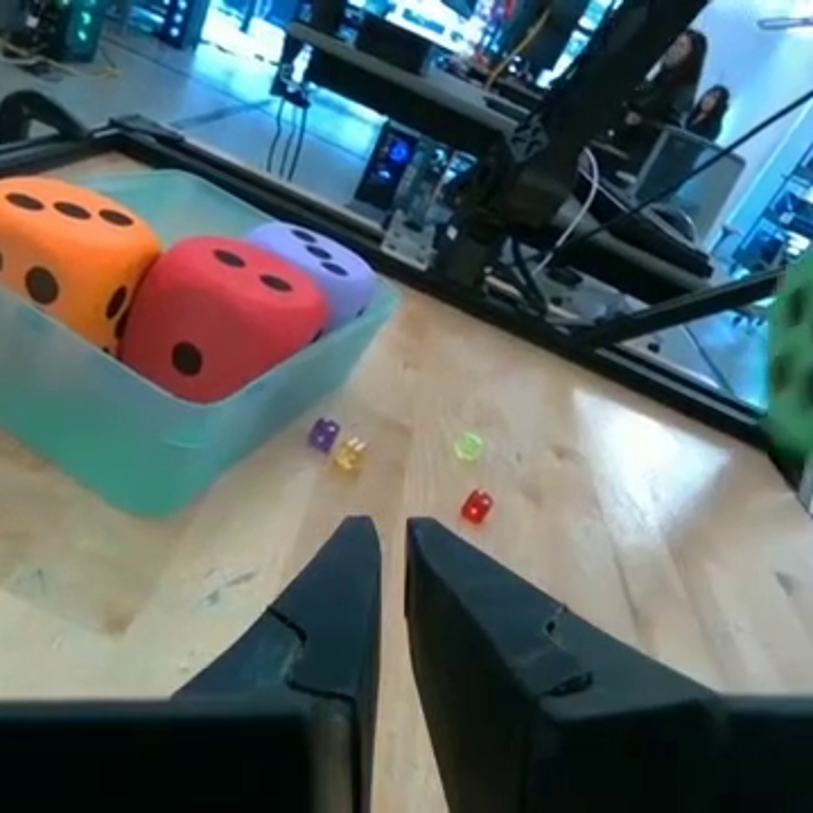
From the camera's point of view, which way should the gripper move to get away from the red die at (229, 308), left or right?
right

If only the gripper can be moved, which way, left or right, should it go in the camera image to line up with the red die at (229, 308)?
left

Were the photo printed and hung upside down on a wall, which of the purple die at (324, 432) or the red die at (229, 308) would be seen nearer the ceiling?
the purple die

